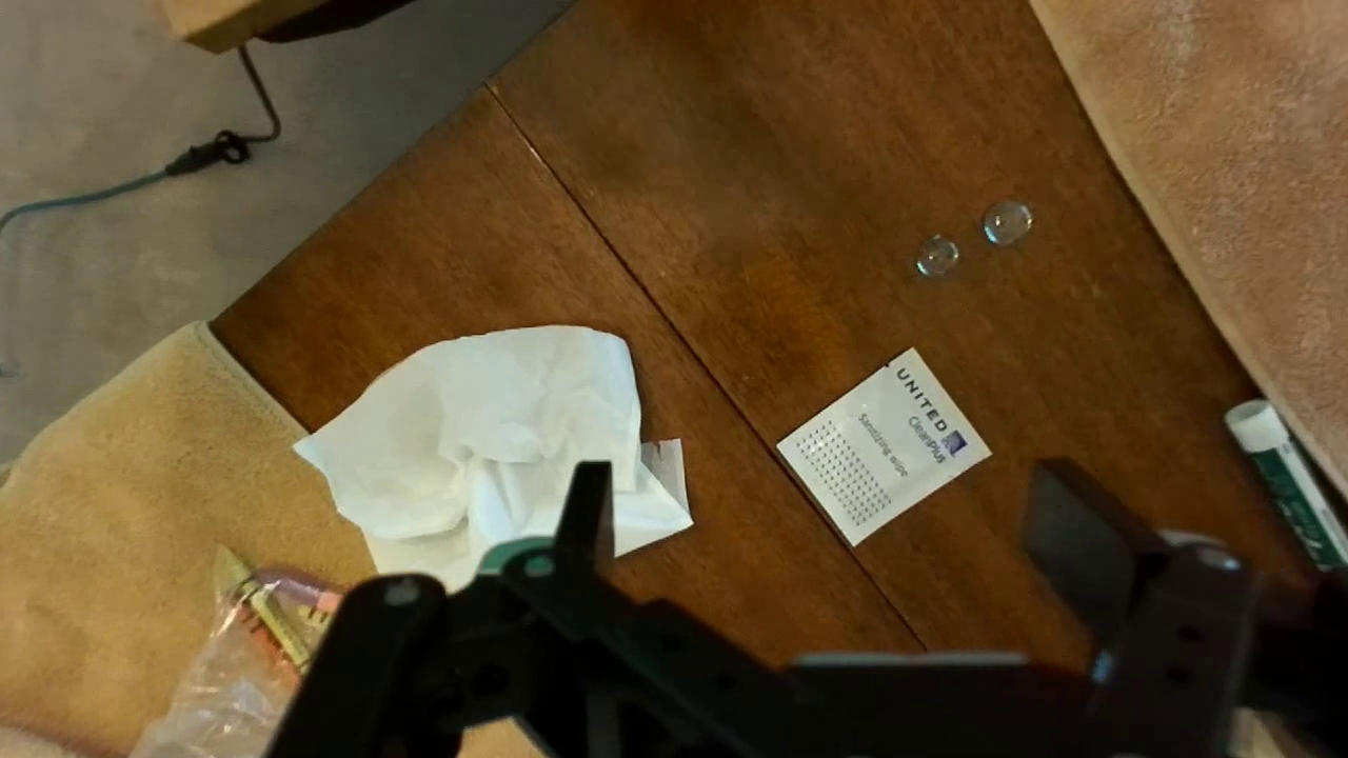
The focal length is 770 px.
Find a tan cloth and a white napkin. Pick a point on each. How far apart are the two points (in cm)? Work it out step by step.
Tan cloth: at (1209, 77), depth ~ 32.6 cm
White napkin: at (447, 456), depth ~ 36.3 cm
Offset in the image plane ~ 37.0 cm
Depth offset = 36.3 - 32.6 = 3.7 cm
Total distance = sqrt(offset in the image plane**2 + depth offset**2) = sqrt(37.0**2 + 3.7**2) = 37.2 cm
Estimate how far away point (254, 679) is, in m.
0.398
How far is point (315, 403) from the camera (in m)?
0.392
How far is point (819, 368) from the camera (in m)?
0.365
